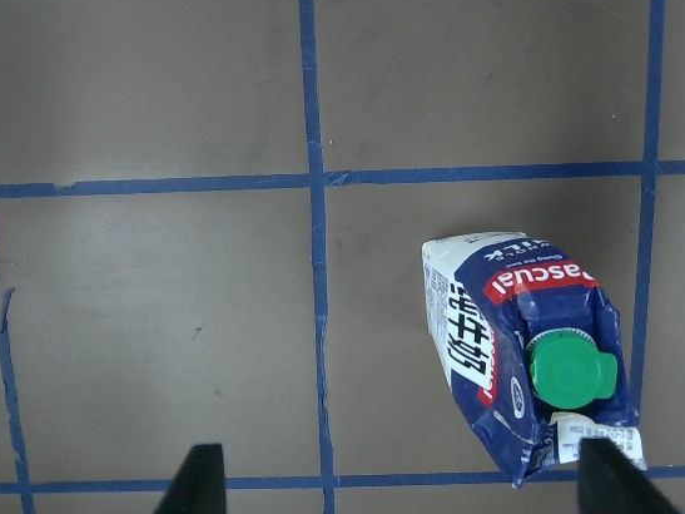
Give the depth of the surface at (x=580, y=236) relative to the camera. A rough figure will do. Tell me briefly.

Estimated at 42 centimetres.

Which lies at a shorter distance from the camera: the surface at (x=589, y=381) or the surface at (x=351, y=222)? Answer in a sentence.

The surface at (x=589, y=381) sits closer.

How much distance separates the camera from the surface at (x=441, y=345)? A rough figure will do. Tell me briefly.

35 centimetres.

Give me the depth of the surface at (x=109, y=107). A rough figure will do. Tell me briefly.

41 centimetres.

